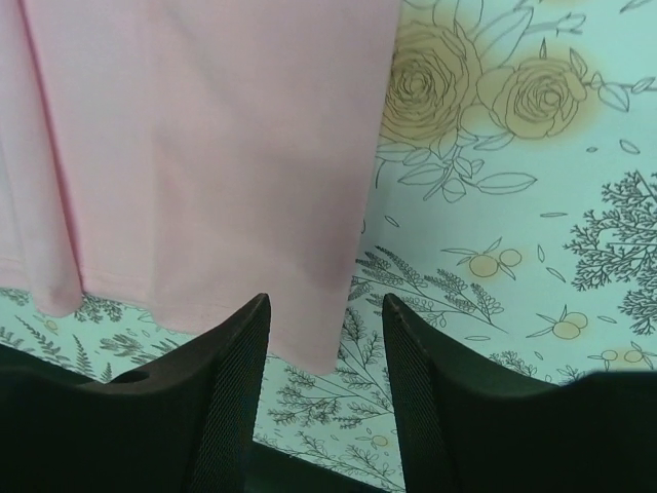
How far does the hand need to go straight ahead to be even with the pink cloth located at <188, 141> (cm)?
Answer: 6.6 centimetres.
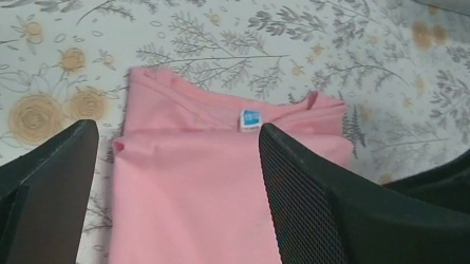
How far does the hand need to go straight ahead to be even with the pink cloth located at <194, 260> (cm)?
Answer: 2.4 centimetres.
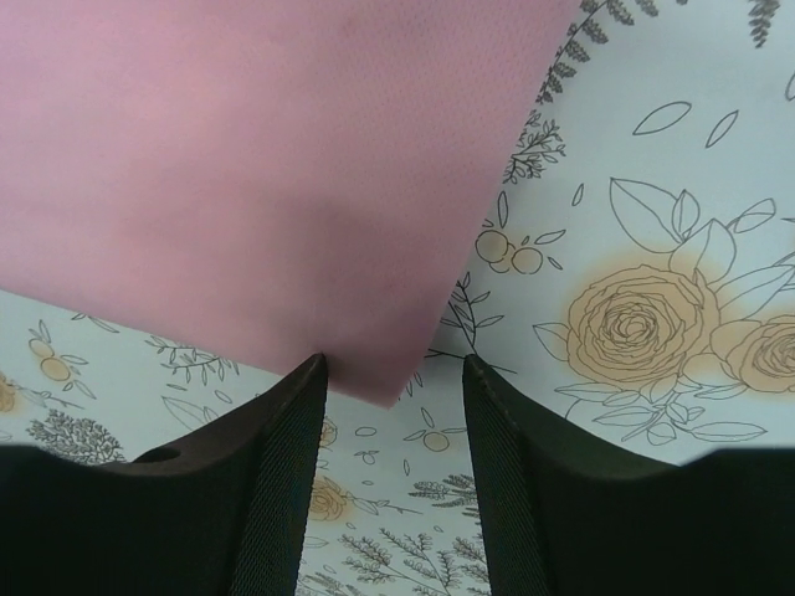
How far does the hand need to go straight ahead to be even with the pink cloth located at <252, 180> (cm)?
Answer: 2.7 centimetres.
